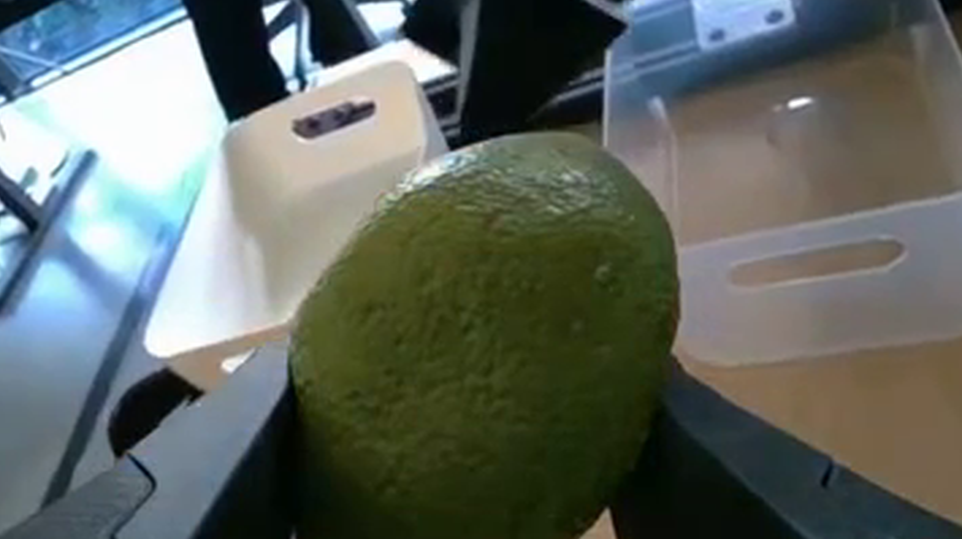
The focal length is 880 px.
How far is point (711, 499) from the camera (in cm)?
7.3
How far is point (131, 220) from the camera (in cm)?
265.8
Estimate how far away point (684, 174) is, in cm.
44.5
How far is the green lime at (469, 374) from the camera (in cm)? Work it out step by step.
True span ≈ 3.6 cm
Edges: (345, 250), (602, 507)
Span in the image = sqrt((602 - 345)^2 + (507 - 250)^2) = 363 px
Depth = focal length * true span / span in the image = 880 * 3.6 / 363 = 8.7 cm
